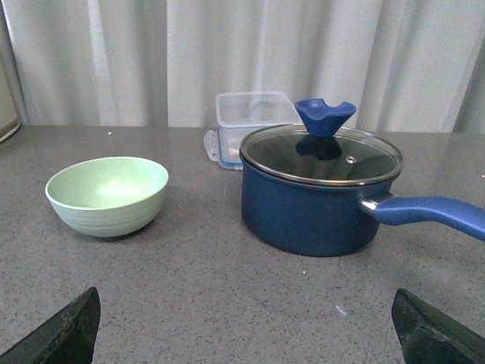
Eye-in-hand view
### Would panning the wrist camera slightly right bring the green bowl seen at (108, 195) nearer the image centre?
no

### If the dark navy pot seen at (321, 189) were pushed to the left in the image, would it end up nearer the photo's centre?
yes

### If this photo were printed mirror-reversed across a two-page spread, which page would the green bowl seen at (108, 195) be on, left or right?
right

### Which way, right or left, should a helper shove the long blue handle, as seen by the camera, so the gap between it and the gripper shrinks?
left

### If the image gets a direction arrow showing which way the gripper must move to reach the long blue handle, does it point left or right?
right

